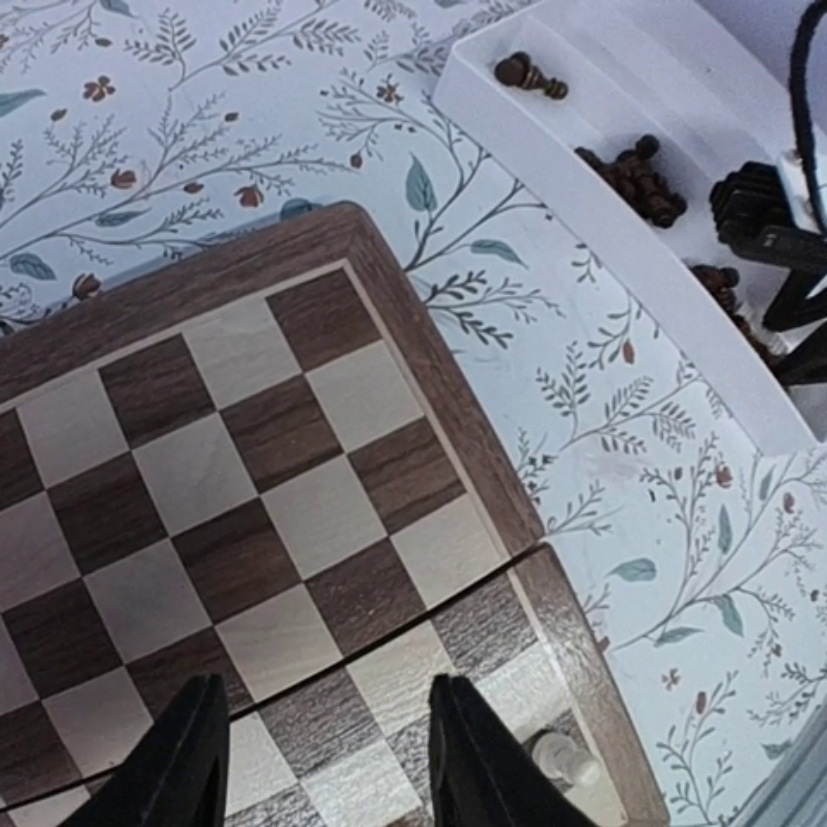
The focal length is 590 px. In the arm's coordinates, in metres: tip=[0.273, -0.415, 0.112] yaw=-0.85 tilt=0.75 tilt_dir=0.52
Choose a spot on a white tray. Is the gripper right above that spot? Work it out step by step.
White tray: pixel (645, 64)
Spot straight below the gripper: (283, 648)
Offset right in the image ≈ 0.226 m
Offset up in the image ≈ 0.319 m
Image right, in the arm's axes = (cos(yaw), sin(yaw)) = (cos(-0.85), sin(-0.85)) = (0.660, -0.751)
Image up, in the arm's axes = (-sin(yaw), cos(yaw)) = (0.751, 0.660)
Move = offset right · image right + offset up · image up = 0.226 · (0.660, -0.751) + 0.319 · (0.751, 0.660) = (0.389, 0.041) m
Goal = tip + move = (0.273, -0.415) + (0.389, 0.041) = (0.662, -0.374) m
Length of the move = √(0.389² + 0.041²) = 0.391 m
Lined up (within 0.02 m)? 0.391 ≥ 0.02, so no
